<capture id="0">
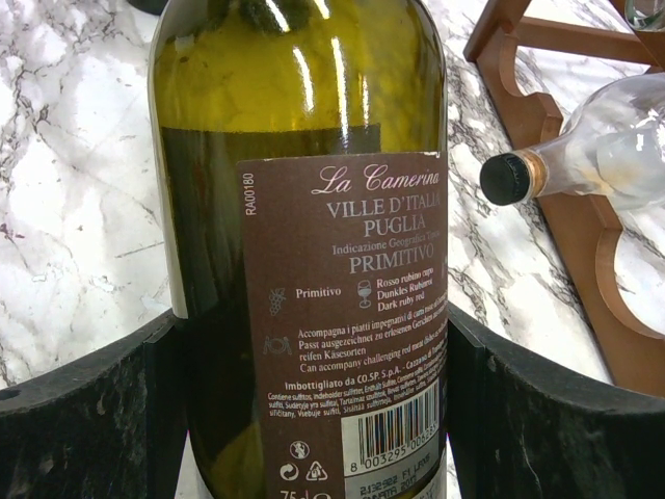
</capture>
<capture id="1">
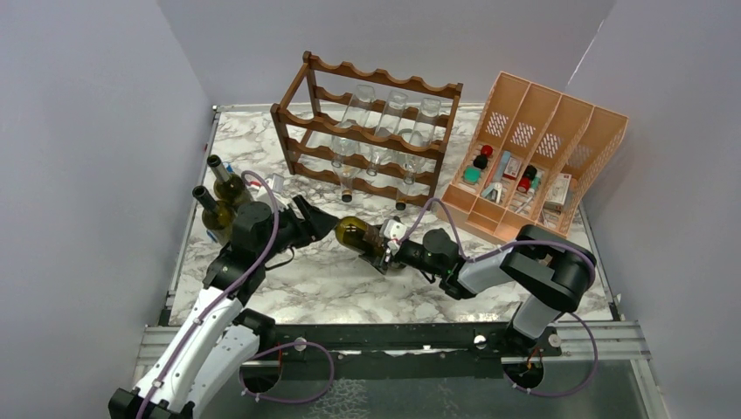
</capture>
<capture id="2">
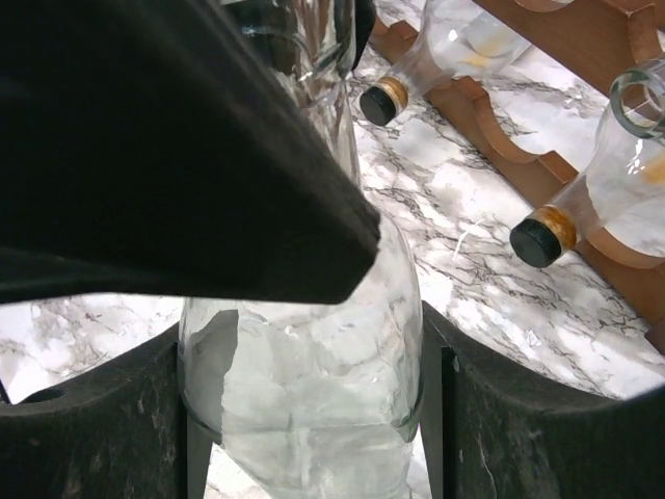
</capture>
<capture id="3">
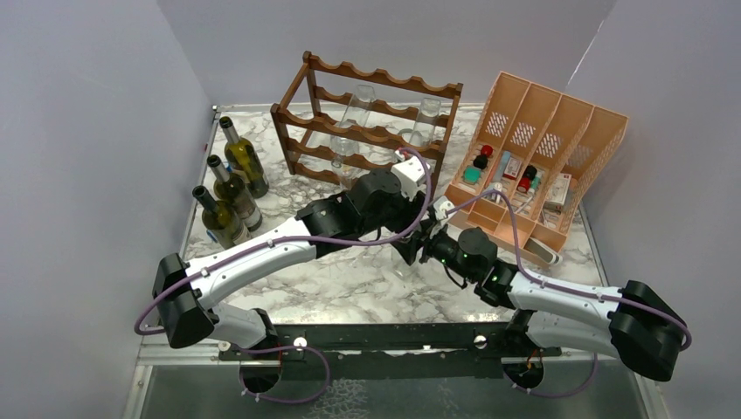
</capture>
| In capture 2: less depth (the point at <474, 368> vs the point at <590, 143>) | point at <474, 368> |
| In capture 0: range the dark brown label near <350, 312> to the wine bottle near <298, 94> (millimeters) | 42 |
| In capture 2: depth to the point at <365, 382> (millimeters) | 93 |
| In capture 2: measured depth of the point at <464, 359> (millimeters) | 92 |
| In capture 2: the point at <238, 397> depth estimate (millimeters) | 92 |
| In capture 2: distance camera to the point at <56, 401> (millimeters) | 70 |
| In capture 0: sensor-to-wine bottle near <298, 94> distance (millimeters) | 84 |
